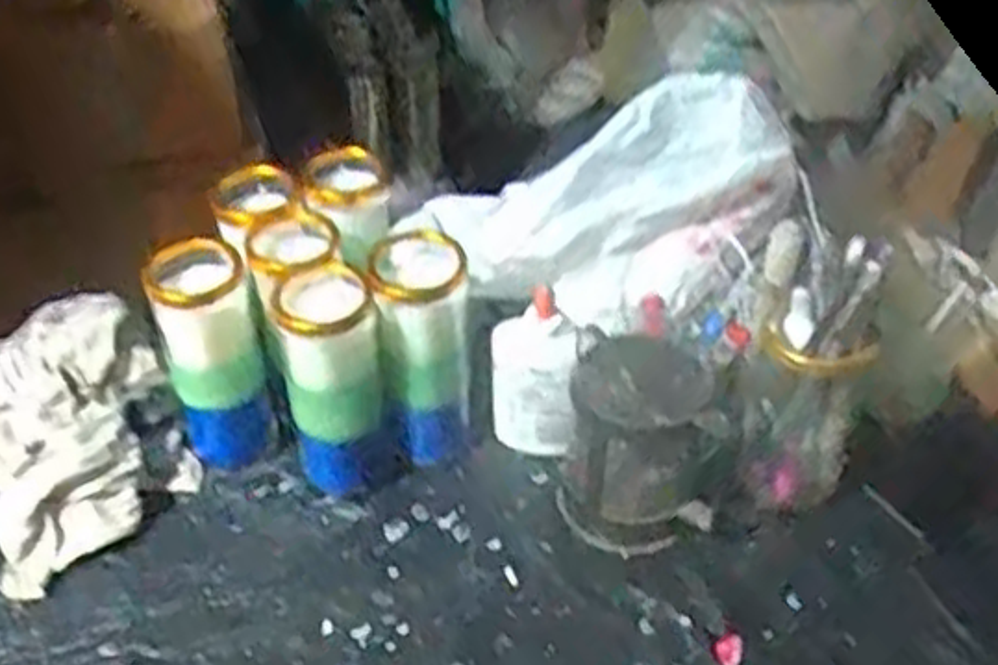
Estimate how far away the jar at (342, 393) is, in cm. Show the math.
Edge pixels: (313, 267), (363, 492)
Real size ≈ 17.5 cm
Size in pixels = √((363 − 313)² + (492 − 267)²) = 230 px
Focal length ≈ 1140 px
Depth = focal length × real size / size in pixels = 1140 × 17.5 / 230 = 86.7 cm
